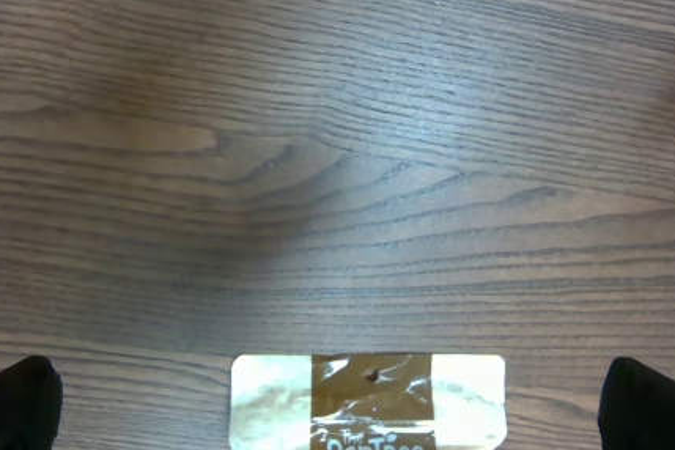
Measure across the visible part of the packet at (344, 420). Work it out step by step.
Real span ≈ 15.7 cm
Endpoints: (230, 420), (504, 420)
Apparent span = 504 - 230 = 274 px
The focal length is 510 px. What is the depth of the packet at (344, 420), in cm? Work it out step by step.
Distance = focal length · real span / apparent span = 510 · 15.7 / 274 = 29.2 cm
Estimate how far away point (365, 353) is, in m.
0.29
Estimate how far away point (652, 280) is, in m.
0.30
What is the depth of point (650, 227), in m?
0.29
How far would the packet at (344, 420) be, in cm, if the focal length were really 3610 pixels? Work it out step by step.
Distance = focal length · real span / apparent span = 3610 · 15.7 / 274 = 206.9 cm
